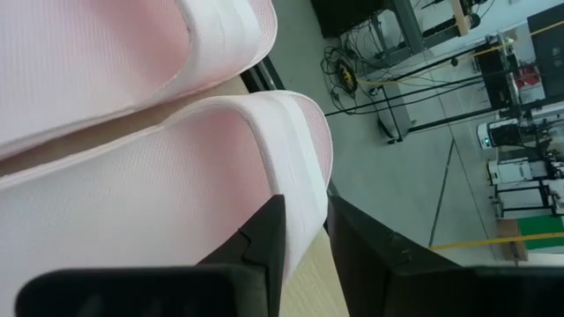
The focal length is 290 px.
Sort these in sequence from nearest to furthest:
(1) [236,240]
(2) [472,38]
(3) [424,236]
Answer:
(1) [236,240] < (2) [472,38] < (3) [424,236]

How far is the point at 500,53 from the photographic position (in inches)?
74.36

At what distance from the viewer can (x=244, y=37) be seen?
141 mm

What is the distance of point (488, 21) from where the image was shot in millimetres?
2807

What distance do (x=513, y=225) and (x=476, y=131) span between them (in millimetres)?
1439

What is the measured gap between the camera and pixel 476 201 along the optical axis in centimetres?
377.4

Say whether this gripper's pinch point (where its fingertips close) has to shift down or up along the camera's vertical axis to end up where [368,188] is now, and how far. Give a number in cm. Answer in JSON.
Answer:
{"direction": "down", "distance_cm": 18.2}

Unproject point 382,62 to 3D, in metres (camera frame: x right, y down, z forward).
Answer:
(0.829, -0.837, 2.387)

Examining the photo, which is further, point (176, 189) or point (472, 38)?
point (472, 38)

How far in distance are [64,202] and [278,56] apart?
171.6cm

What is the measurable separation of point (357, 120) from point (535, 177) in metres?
3.131

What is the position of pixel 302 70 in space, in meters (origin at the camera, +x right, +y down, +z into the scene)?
(0.118, -0.586, 1.839)

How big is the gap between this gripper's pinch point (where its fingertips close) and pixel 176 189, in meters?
0.061

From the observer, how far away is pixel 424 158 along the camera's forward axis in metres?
3.072

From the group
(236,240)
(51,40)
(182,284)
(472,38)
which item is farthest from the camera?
(472,38)

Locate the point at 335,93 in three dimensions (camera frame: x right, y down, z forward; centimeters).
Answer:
(37.0, -49.3, 207.1)

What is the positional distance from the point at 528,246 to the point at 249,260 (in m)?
4.927

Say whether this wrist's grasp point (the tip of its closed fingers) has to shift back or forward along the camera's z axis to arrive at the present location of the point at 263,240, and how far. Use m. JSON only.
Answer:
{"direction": "back", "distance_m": 0.039}

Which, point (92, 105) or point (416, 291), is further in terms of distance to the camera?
point (92, 105)

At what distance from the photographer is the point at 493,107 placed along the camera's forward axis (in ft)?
6.656

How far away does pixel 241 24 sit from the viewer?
13.6 cm

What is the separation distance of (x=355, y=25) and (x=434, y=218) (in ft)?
6.784

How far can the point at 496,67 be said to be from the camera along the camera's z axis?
76.15 inches

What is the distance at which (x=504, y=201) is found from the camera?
3.908 meters

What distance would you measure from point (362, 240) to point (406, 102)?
2976 millimetres

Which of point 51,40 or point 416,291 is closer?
point 416,291

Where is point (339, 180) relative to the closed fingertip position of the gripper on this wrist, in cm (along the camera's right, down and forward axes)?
(35.0, 10.7, 174.8)
